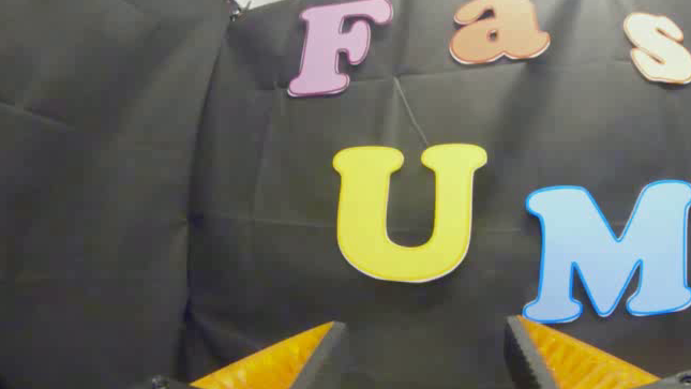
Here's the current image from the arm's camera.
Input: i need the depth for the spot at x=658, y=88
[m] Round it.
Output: 0.40 meters
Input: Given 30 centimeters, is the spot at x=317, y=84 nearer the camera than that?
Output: no
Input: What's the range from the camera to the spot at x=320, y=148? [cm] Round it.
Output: 70 centimeters
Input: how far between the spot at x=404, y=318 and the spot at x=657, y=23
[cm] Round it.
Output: 85 centimeters
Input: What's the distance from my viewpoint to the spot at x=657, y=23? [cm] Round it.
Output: 39 centimeters
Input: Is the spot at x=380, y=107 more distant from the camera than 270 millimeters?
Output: yes
